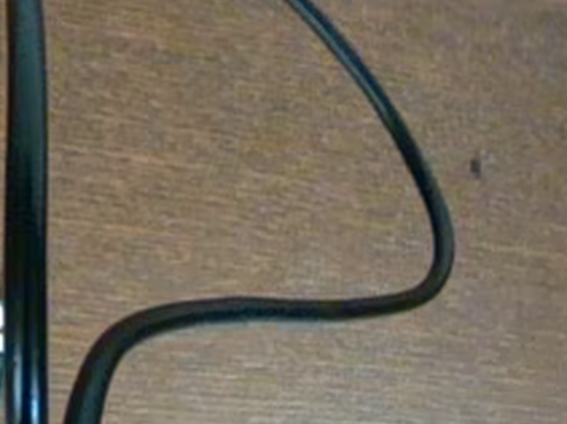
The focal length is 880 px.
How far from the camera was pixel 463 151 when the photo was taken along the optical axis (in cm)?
25.3

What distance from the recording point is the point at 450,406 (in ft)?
0.83

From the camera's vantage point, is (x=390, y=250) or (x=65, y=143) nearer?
(x=65, y=143)

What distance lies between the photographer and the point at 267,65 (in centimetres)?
23.6

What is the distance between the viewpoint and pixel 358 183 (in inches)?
9.59

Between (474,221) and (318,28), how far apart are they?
6.7 centimetres

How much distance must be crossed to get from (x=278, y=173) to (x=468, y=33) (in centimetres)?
6.3

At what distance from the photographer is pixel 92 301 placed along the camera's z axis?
22.2cm

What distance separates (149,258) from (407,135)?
0.07 meters

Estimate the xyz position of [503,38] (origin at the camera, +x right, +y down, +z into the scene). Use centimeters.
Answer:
(5.5, -4.5, 25.6)

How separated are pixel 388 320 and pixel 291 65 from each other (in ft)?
0.24

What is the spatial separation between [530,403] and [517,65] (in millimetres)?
92

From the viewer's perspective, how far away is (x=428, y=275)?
250 mm

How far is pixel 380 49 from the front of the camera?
245mm

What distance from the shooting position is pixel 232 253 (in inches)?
9.18

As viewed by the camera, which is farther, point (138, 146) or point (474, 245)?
point (474, 245)

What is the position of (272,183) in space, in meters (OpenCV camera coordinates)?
(-0.004, -0.007, 0.236)

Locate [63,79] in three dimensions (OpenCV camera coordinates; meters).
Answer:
(-0.056, -0.034, 0.219)

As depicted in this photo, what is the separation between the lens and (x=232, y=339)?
0.765 feet

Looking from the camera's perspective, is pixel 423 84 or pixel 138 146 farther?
pixel 423 84

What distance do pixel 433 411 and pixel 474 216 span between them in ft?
0.18
